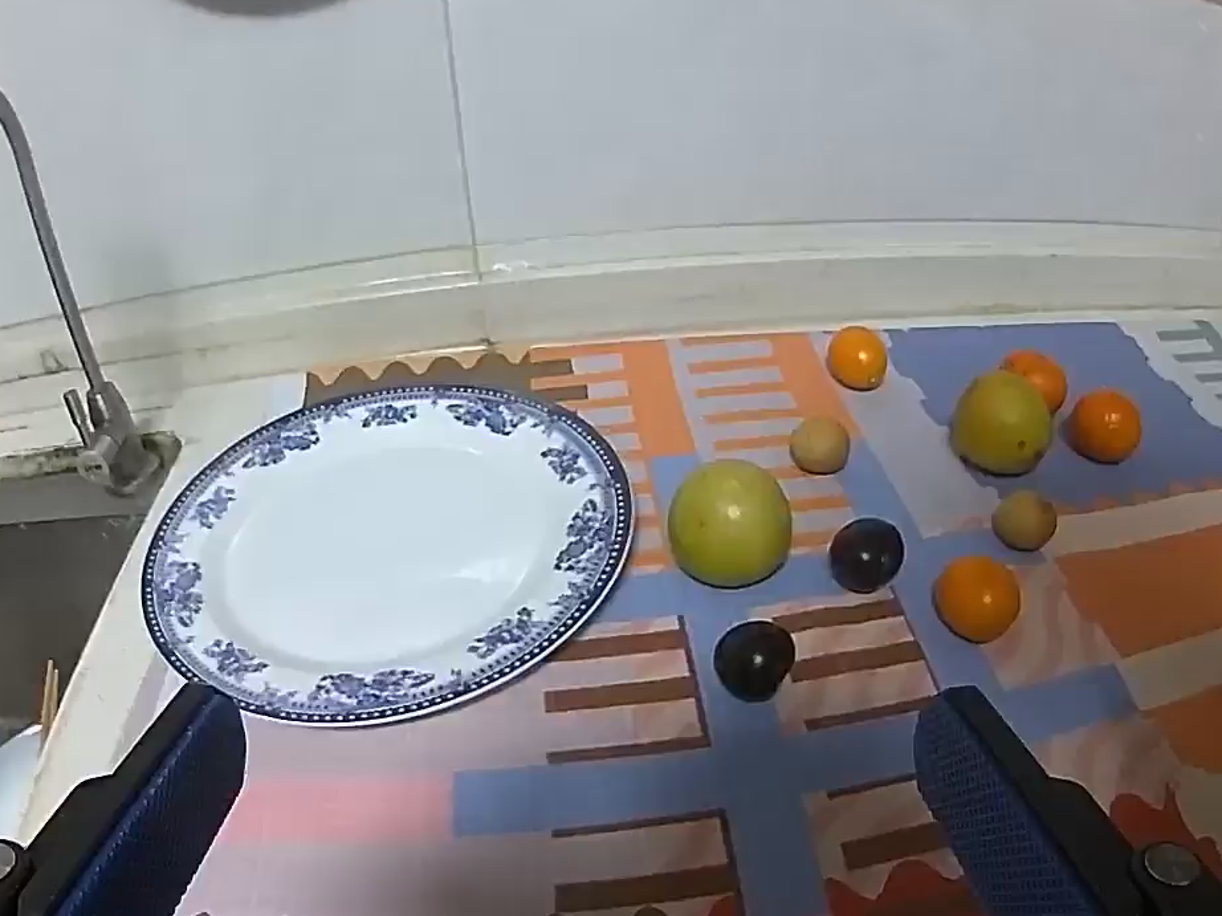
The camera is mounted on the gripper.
If we cropped this photo down to only its left half, would the orange near (974,591) still be in it?
No.
To move the blue-and-white plate near (392,550) to the centre of the picture, should it be slid right or left?
Right.
Scanning sideways across the image, starting from which edge, left or right, would the orange near (974,591) turn up sooner?
Right.
